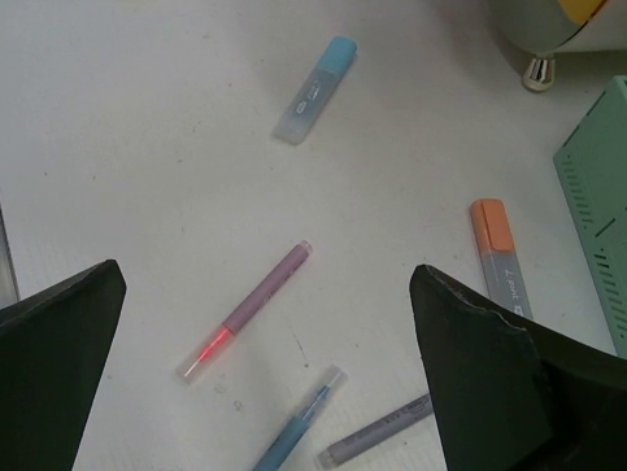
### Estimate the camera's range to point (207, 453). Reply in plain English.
From where the picture was taken, point (207, 453) is about 0.291 m away.

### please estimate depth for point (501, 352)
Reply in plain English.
From the look of it, point (501, 352) is 0.093 m from the camera.

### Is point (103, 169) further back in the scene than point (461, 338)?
Yes

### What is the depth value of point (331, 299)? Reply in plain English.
The camera depth at point (331, 299) is 0.343 m.

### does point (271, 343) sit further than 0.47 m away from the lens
No

